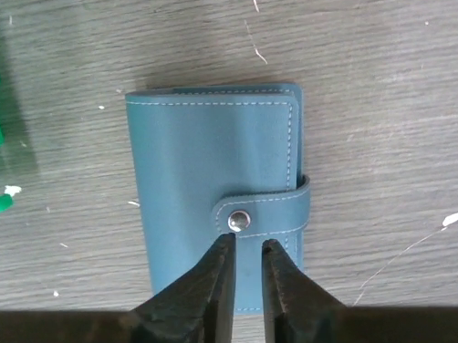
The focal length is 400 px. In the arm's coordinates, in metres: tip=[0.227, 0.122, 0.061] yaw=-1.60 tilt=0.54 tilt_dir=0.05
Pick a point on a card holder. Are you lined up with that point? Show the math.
Card holder: pixel (215, 134)
Spot straight below the gripper: (249, 228)
Offset right in the image: about -0.012 m
Offset up in the image: about 0.040 m
Image right, in the arm's axes = (cos(yaw), sin(yaw)) = (cos(-1.60), sin(-1.60)) = (-0.029, -1.000)
Image up, in the arm's axes = (-sin(yaw), cos(yaw)) = (1.000, -0.029)
Move = offset right * image right + offset up * image up = -0.012 * (-0.029, -1.000) + 0.040 * (1.000, -0.029) = (0.040, 0.011) m
New position = tip + move = (0.227, 0.122) + (0.040, 0.011) = (0.267, 0.133) m
Length of the move = sqrt(0.040^2 + 0.011^2) = 0.041 m
Lined up (within 0.02 m)? 0.041 >= 0.02, so no
